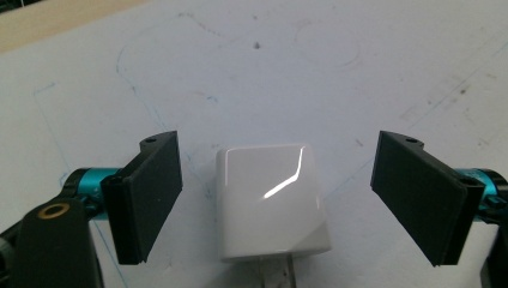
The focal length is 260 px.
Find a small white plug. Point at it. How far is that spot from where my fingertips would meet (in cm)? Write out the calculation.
Where the fingertips would meet: at (276, 161), depth ≈ 11.4 cm
Small white plug: at (271, 201), depth ≈ 11.2 cm
Ahead = object depth − fingertip depth = 11.2 − 11.4 = -0.2 cm
Right of the fingertips ≈ -0.2 cm
Down from the fingertips ≈ 1.7 cm
Total distance = √(ahead² + right² + down²) = √((-0.2)² + (-0.2)² + 1.7²) = 1.7 cm
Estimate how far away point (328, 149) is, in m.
0.155
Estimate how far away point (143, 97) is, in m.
0.167
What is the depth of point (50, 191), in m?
0.136
